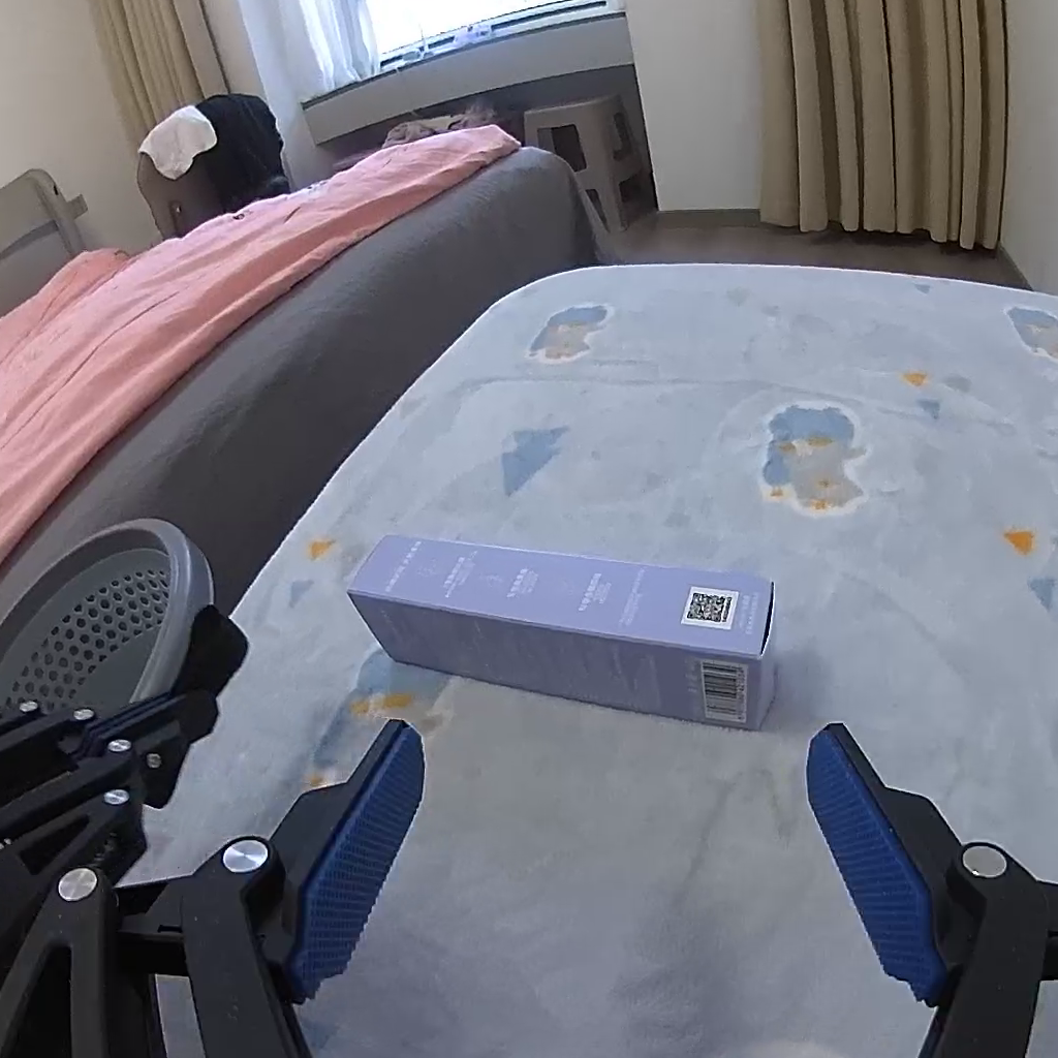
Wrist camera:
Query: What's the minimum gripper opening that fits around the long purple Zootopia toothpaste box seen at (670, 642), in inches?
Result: The long purple Zootopia toothpaste box seen at (670, 642) has a width of 2.0 in.
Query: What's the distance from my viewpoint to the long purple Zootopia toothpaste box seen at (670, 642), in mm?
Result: Relative to the camera, the long purple Zootopia toothpaste box seen at (670, 642) sits at a depth of 184 mm.
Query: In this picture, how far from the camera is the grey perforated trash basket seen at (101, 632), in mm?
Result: The depth of the grey perforated trash basket seen at (101, 632) is 370 mm.
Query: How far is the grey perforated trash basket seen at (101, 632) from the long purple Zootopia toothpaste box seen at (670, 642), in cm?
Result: From the grey perforated trash basket seen at (101, 632) to the long purple Zootopia toothpaste box seen at (670, 642) it is 45.7 cm.
